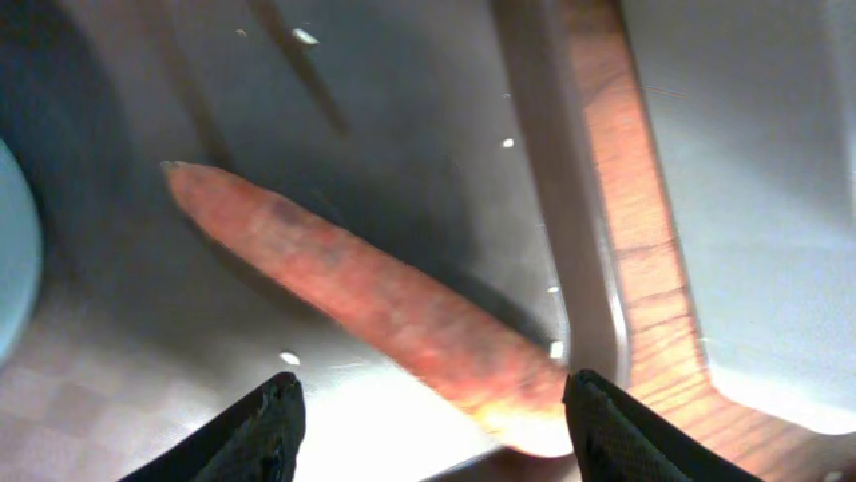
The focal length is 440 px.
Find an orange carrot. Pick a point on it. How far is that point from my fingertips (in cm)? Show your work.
Where the fingertips would meet: at (427, 395), depth: about 9.5 cm
Orange carrot: at (471, 359), depth: about 12.4 cm
Ahead = object depth - fingertip depth = 12.4 - 9.5 = 2.9 cm
Right of the fingertips: about 1.2 cm
Down from the fingertips: about 0.0 cm
Straight-line distance = sqrt(ahead^2 + right^2 + down^2) = sqrt(2.9^2 + 1.2^2 + 0.0^2) = 3.1 cm
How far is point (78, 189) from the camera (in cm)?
11.3
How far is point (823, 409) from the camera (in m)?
0.129
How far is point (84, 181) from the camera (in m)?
0.113
